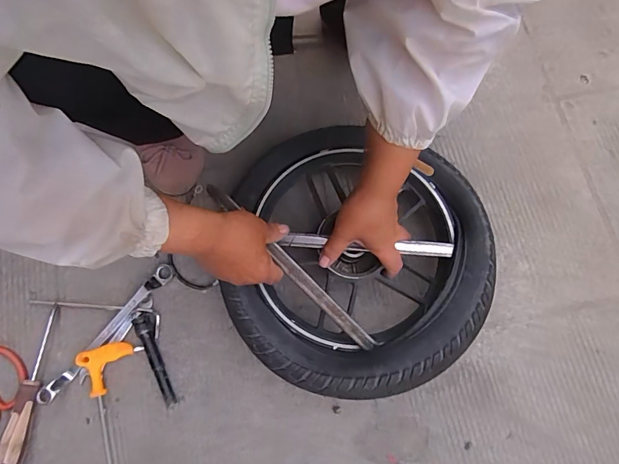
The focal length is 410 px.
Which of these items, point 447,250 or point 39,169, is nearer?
point 39,169

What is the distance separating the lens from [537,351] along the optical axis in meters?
0.563

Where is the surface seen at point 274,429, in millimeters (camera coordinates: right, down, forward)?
(-45, 253, 521)

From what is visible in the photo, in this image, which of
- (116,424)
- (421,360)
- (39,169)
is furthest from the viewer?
(116,424)

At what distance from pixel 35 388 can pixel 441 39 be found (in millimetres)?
600

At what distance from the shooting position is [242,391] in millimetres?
533

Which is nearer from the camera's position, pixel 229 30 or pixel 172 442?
pixel 229 30

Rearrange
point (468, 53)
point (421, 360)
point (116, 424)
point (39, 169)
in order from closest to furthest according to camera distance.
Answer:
point (39, 169), point (468, 53), point (421, 360), point (116, 424)

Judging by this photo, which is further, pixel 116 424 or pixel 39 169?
pixel 116 424

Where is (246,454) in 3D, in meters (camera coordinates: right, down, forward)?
(-0.080, 0.279, 0.511)

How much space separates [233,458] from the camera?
509mm

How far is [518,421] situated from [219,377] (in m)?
0.391

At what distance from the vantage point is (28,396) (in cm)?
50.0

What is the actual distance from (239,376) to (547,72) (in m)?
0.679

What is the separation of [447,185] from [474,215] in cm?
5.2

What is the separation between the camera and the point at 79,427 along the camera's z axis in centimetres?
51.4

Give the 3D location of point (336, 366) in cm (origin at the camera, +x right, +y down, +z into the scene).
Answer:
(3.0, 15.4, 47.0)

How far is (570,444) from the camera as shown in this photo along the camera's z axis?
0.536m

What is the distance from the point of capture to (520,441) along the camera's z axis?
533 mm

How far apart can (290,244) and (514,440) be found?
14.97 inches

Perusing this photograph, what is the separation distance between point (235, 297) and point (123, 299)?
173mm

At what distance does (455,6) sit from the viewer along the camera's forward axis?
0.958ft

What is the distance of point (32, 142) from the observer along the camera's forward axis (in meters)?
0.240
